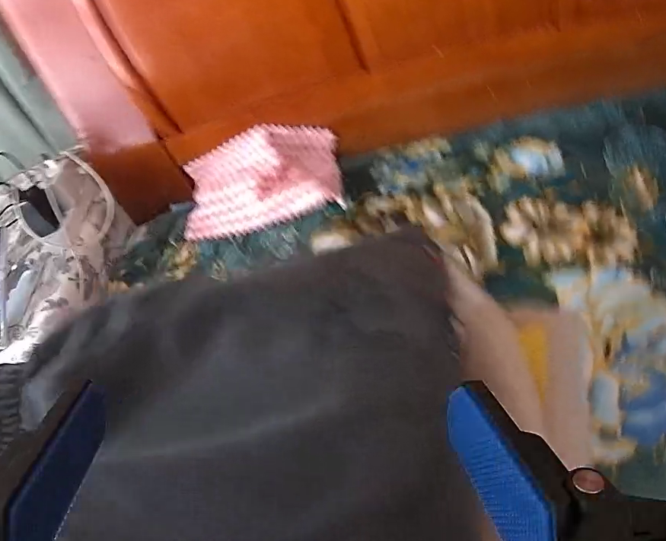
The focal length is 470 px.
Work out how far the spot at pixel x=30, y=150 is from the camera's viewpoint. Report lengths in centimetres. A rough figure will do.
~78 centimetres
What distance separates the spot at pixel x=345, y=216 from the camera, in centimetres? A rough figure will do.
~55 centimetres
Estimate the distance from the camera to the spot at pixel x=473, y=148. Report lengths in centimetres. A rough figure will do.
~56 centimetres
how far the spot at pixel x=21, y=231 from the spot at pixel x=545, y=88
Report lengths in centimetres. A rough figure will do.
~75 centimetres
